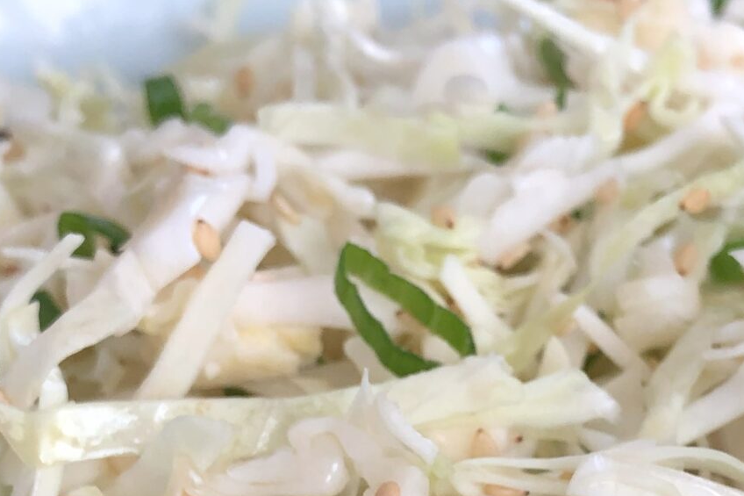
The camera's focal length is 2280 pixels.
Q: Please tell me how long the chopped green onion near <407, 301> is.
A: ~2.0 centimeters.
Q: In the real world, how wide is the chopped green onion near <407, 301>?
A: ~0.9 centimeters.
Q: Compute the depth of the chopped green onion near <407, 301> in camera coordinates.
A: ~27.5 centimeters.
